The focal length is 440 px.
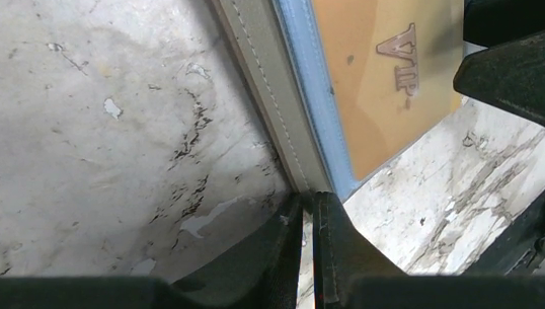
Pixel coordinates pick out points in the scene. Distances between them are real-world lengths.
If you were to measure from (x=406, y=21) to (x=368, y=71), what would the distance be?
1.8 cm

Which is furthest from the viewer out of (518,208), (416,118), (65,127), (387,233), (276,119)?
(518,208)

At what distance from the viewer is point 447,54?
0.140m

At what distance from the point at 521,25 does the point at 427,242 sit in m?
0.136

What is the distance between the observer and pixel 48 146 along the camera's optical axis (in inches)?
3.83

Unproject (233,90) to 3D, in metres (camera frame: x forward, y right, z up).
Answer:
(0.118, -0.010, 0.017)

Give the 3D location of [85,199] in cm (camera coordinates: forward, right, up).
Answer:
(10.7, -4.3, -1.0)

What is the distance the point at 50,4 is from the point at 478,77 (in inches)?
4.22

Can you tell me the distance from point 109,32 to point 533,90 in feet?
0.363

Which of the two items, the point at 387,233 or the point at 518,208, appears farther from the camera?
the point at 518,208

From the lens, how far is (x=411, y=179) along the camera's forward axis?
193 millimetres

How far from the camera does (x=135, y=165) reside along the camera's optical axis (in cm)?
11.1

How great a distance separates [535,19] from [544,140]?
7.32 inches

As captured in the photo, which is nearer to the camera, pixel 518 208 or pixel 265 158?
pixel 265 158

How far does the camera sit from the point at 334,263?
3.33 inches

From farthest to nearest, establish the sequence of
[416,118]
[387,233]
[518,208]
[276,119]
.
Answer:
[518,208] > [387,233] > [416,118] > [276,119]

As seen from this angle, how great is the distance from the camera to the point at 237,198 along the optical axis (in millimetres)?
135

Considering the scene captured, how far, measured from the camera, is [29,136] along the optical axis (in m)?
0.095

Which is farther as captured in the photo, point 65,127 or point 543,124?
point 543,124

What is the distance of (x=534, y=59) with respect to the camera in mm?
110

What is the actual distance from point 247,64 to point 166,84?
19 millimetres

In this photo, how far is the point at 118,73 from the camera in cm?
9.9

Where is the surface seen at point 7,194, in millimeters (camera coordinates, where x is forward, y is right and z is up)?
(97, -54, -8)
